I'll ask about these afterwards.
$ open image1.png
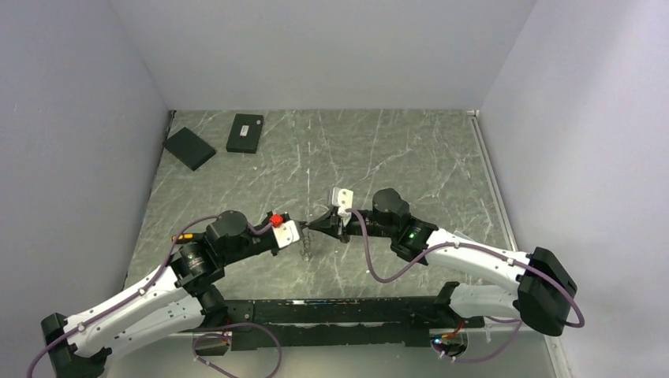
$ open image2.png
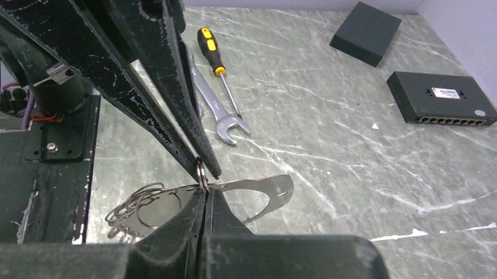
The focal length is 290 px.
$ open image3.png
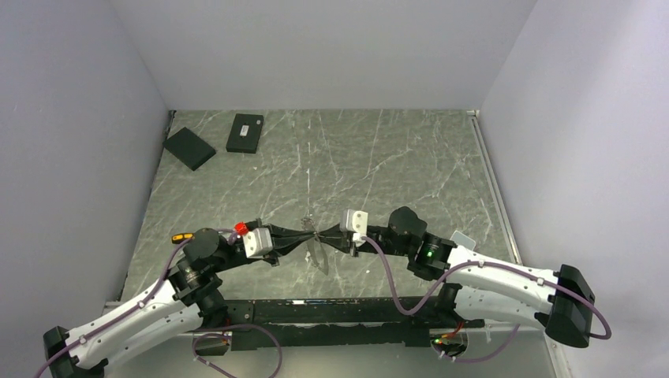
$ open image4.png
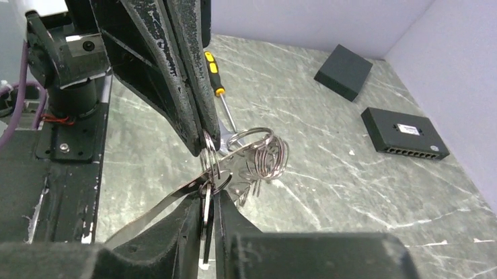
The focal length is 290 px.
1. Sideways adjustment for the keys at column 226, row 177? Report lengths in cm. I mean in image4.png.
right 0.8
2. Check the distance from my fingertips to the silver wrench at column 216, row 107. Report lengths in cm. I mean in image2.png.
31.4
